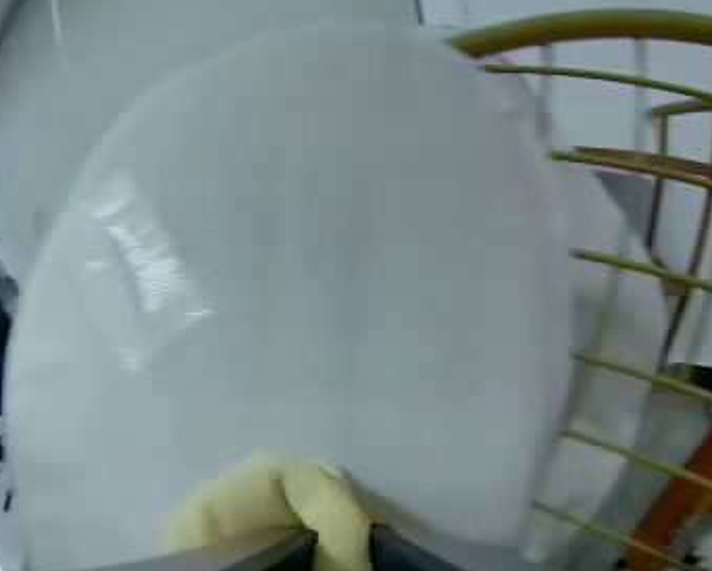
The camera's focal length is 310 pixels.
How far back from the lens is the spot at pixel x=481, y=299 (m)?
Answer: 0.136 m
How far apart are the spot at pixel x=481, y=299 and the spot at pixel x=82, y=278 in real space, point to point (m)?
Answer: 0.228 m
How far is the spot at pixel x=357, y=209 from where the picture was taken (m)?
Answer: 0.141 m
